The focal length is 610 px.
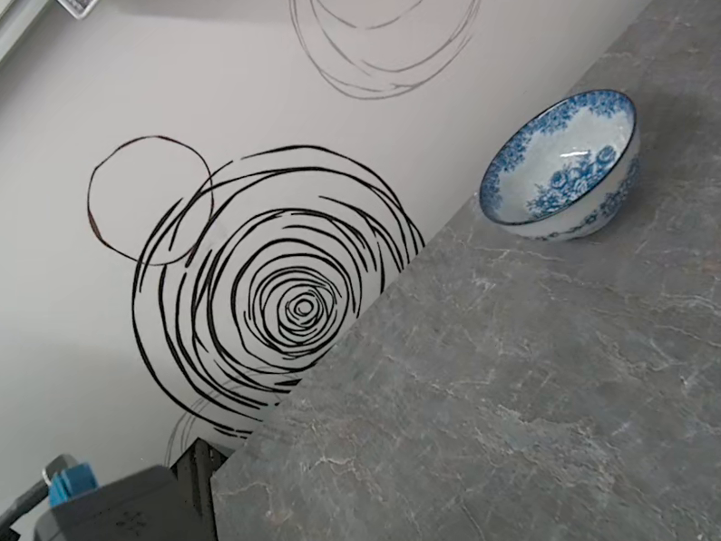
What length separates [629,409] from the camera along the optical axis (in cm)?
34.9

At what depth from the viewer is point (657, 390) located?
1.137 feet

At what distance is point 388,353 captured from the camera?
0.54 metres

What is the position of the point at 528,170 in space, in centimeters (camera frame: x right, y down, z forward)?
(13.1, -7.3, 49.8)

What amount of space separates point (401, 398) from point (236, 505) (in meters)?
0.19

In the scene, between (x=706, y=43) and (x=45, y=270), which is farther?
(x=45, y=270)

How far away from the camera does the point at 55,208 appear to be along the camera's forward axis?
54.7 cm

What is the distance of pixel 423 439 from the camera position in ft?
1.45

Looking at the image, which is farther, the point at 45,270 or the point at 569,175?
the point at 45,270

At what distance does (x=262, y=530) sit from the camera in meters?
0.50

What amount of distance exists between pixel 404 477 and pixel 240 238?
0.29 m

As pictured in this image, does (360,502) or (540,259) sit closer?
(360,502)

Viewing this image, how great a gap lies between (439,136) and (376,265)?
0.14 meters

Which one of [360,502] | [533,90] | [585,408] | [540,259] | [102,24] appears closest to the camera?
[585,408]

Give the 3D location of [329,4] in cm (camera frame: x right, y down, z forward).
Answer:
(-3.1, -22.7, 57.3)

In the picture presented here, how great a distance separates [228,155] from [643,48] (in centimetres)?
38.3

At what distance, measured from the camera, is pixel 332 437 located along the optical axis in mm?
514

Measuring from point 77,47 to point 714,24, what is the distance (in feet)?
1.72

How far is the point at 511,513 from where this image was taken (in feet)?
1.17

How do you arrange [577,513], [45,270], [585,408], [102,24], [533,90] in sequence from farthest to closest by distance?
[533,90], [45,270], [102,24], [585,408], [577,513]

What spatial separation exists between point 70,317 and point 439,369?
14.39 inches

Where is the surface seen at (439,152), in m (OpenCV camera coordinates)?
(0.079, -0.113, 0.647)

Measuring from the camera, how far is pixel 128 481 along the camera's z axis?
12.9 cm
